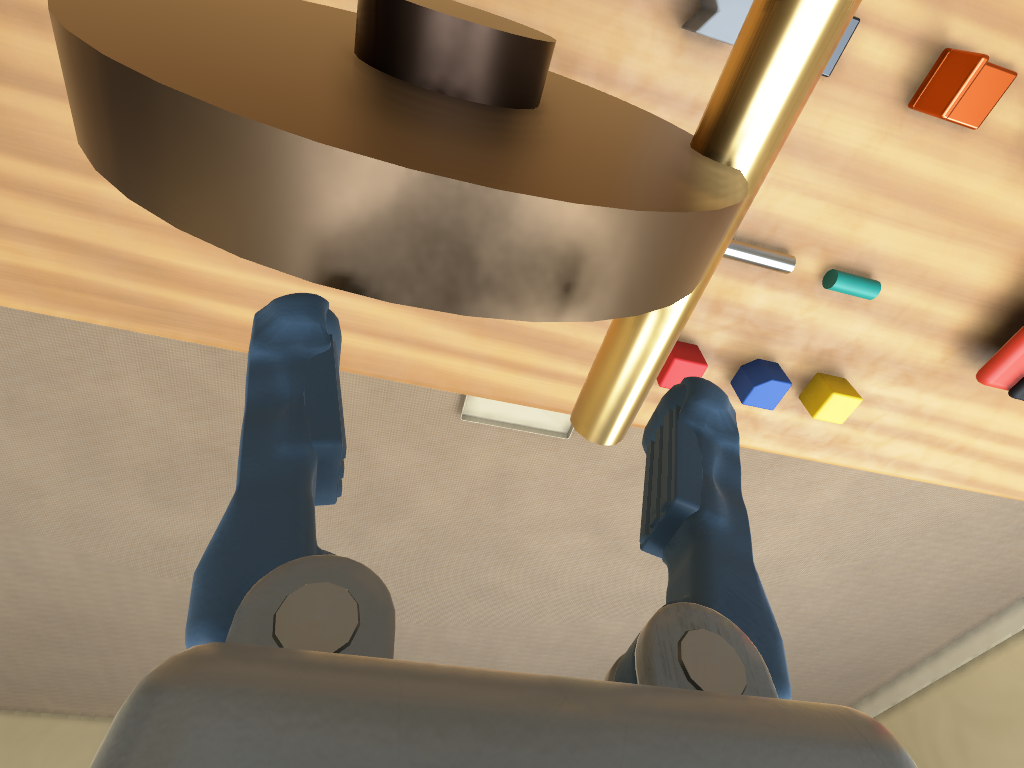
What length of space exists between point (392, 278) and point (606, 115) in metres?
0.143

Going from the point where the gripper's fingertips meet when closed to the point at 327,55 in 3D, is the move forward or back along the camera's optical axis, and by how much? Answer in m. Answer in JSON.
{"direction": "forward", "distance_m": 0.038}

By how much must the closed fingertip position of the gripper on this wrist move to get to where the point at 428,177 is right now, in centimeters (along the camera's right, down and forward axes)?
(-1.4, -3.8, -2.0)

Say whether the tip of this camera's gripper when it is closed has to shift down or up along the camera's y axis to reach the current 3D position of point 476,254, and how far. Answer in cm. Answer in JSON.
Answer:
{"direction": "up", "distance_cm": 2.6}

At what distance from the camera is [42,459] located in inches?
69.59

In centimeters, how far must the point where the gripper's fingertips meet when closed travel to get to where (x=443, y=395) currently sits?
152.3

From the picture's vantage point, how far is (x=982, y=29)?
40.6 cm

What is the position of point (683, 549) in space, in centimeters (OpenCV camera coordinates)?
(3.0, 2.9, 9.3)

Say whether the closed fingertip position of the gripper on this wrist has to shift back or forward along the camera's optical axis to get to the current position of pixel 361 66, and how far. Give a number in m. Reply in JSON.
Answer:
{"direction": "forward", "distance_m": 0.039}

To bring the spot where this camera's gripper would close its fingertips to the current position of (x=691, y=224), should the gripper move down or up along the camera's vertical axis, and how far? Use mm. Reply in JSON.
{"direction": "up", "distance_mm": 38}

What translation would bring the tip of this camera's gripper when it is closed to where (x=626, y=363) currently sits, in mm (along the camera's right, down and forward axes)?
(56, -7, 127)

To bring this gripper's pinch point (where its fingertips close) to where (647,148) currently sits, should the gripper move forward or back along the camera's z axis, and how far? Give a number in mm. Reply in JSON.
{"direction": "forward", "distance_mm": 57}

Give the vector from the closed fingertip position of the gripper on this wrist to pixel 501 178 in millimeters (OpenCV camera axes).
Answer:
(0, -41, -12)

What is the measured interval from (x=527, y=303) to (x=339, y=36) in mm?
143

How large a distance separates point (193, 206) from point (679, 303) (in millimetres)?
182

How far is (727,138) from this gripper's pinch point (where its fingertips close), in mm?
135

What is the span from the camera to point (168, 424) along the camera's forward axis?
66.24 inches

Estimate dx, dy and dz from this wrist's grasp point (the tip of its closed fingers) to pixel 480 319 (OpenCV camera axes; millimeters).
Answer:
(-31, -66, 434)

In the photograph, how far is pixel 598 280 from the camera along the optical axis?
128mm

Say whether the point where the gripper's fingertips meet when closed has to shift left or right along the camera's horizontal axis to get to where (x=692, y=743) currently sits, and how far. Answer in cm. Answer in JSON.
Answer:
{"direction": "right", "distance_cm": 1.7}
